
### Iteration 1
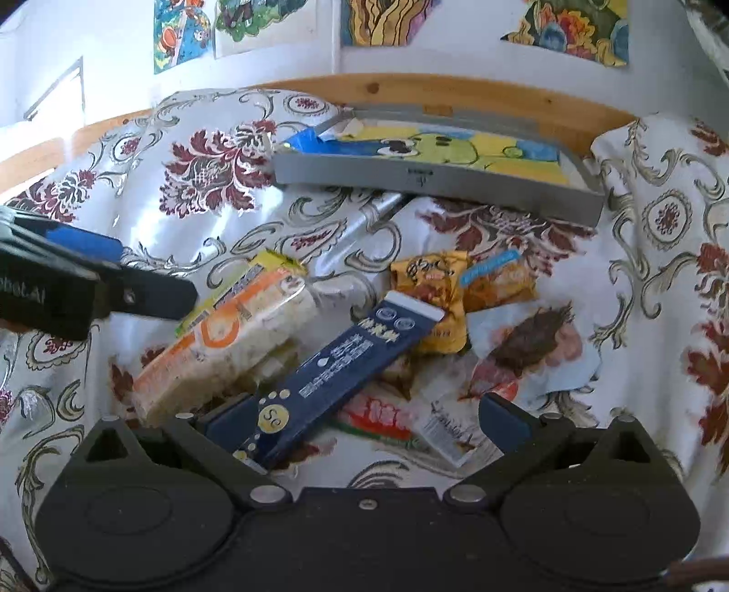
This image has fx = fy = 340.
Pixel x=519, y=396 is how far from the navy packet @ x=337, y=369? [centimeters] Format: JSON {"estimate_cm": 10.0}
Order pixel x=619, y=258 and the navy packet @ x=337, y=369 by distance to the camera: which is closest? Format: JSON {"estimate": "navy packet @ x=337, y=369"}
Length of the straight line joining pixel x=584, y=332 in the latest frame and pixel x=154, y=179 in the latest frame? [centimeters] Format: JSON {"estimate_cm": 45.2}
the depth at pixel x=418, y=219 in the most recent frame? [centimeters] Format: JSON {"estimate_cm": 29.7}

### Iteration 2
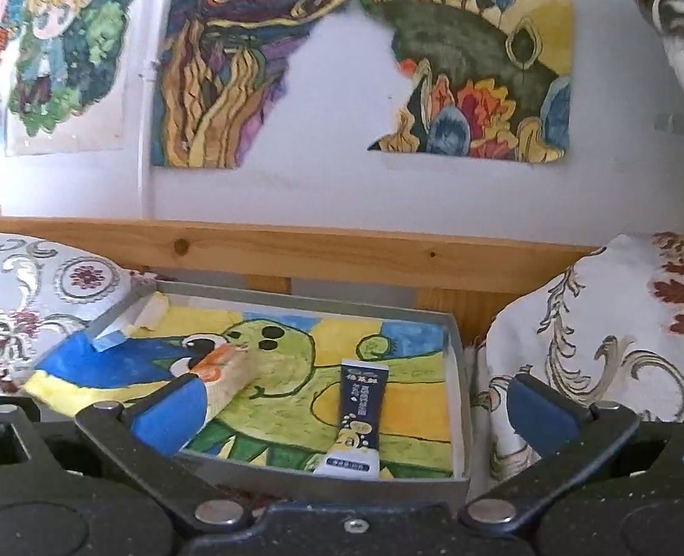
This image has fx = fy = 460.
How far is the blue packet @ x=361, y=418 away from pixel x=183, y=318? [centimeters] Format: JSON {"estimate_cm": 25.9}
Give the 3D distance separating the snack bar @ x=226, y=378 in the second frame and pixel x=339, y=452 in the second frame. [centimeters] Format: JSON {"estimate_cm": 11.6}
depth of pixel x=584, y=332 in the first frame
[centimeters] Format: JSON {"estimate_cm": 22.0}
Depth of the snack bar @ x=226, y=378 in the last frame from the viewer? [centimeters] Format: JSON {"estimate_cm": 36.5}
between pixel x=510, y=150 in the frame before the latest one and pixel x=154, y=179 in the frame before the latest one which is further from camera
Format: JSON {"estimate": "pixel x=510, y=150 in the frame before the latest one"}
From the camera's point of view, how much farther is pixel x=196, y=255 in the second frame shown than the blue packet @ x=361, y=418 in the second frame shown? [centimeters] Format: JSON {"estimate_cm": 17.3}
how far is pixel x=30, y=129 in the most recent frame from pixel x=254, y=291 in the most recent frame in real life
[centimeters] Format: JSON {"estimate_cm": 48.0}
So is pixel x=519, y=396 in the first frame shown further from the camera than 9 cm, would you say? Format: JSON {"estimate": true}
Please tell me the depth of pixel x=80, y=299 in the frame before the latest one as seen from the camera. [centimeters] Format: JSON {"estimate_cm": 8.0}
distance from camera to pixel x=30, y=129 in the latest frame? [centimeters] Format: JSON {"estimate_cm": 59.5}
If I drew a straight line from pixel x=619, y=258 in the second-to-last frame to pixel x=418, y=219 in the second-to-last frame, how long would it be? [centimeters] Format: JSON {"estimate_cm": 18.2}
